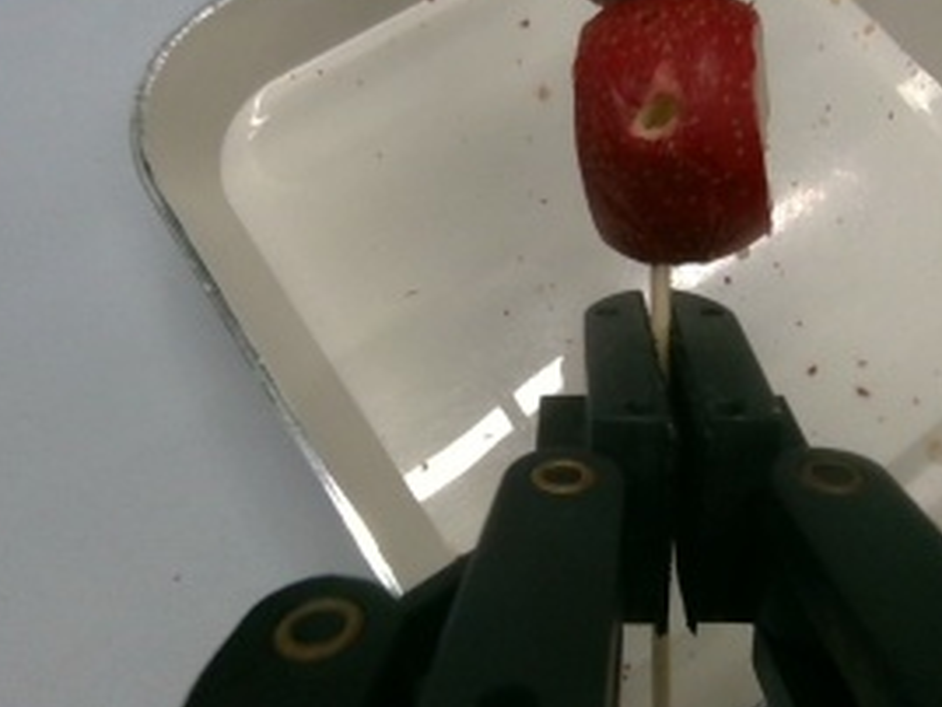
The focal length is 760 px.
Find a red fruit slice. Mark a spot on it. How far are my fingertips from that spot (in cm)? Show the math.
Where the fingertips would meet: at (639, 362), depth ≈ 11.4 cm
Red fruit slice: at (670, 78), depth ≈ 7.6 cm
Forward = object depth - fingertip depth = 7.6 - 11.4 = -3.8 cm
Right of the fingertips ≈ 0.0 cm
Down from the fingertips ≈ -3.1 cm
Distance = √(forward² + right² + down²) = √((-3.8)² + 0.0² + (-3.1)²) = 4.9 cm
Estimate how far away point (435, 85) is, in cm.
15.3
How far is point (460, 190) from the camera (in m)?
0.145
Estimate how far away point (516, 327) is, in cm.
13.7
